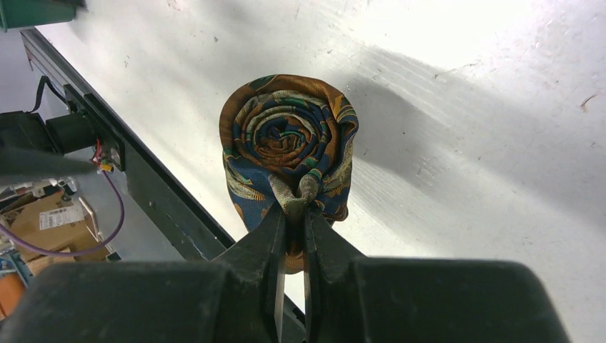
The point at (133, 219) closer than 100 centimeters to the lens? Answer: Yes
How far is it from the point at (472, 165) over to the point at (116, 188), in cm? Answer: 66.2 centimeters
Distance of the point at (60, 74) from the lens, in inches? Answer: 23.1 inches
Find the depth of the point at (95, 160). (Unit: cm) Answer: 59.4 centimeters
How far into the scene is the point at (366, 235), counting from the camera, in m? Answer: 0.246 meters
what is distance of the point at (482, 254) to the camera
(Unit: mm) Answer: 191 millimeters
